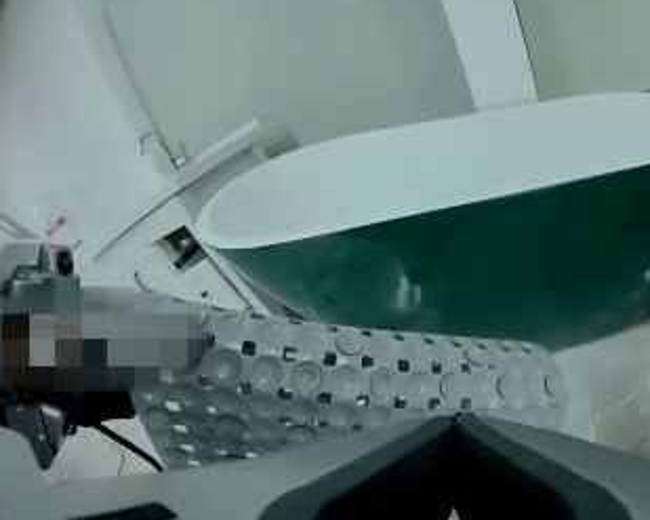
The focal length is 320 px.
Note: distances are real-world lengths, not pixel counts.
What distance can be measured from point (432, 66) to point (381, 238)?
82.6 centimetres

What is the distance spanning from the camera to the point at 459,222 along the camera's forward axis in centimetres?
44.3

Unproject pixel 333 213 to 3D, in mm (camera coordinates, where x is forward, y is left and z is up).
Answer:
(1039, -23, 146)

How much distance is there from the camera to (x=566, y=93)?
730 millimetres

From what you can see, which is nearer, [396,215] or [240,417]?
[240,417]

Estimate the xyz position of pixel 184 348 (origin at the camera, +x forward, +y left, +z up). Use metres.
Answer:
(0.212, 0.092, -0.055)

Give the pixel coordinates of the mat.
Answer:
[348,384]

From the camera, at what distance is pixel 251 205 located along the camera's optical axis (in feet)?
3.118

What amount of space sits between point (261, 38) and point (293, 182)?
613mm

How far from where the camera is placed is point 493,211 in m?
0.416

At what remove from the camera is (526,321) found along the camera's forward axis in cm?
57.3

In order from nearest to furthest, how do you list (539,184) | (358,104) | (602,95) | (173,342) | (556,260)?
(173,342), (539,184), (556,260), (602,95), (358,104)

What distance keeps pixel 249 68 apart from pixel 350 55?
42.4cm

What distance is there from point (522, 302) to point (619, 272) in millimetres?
209

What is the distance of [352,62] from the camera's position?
41.99 inches

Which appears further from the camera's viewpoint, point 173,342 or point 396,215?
point 396,215

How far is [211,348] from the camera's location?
0.219 meters

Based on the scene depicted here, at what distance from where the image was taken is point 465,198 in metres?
0.424
